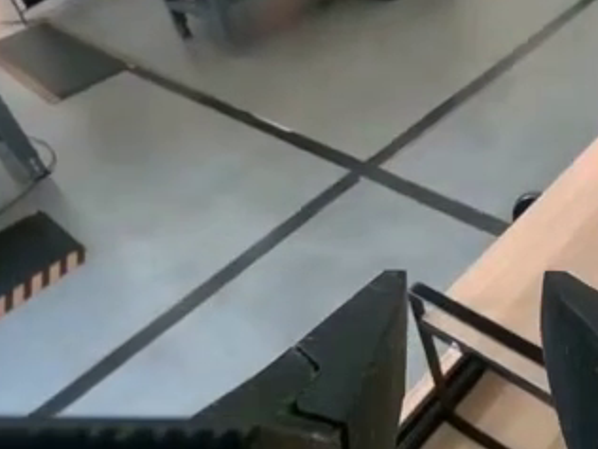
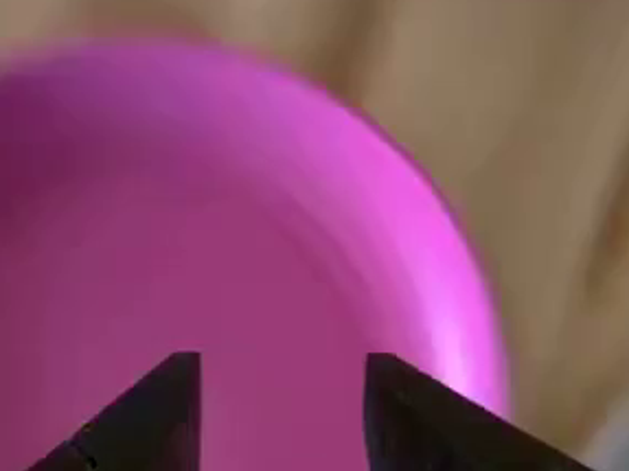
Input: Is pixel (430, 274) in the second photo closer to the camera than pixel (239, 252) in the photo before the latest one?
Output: Yep.
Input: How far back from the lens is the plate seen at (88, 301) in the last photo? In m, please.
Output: 0.18 m.
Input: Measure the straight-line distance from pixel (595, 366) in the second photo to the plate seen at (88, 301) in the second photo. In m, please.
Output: 0.16 m.
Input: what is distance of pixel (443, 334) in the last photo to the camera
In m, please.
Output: 0.20 m.
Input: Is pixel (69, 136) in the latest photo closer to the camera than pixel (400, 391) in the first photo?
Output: Nope.
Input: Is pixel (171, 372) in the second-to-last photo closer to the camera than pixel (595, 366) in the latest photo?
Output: Nope.
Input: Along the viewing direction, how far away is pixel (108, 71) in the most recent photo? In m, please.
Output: 0.16 m.
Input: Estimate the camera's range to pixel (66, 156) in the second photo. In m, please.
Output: 0.17 m.
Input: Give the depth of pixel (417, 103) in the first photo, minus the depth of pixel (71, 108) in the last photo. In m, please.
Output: 2.53 m.
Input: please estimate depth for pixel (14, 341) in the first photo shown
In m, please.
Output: 2.20 m.
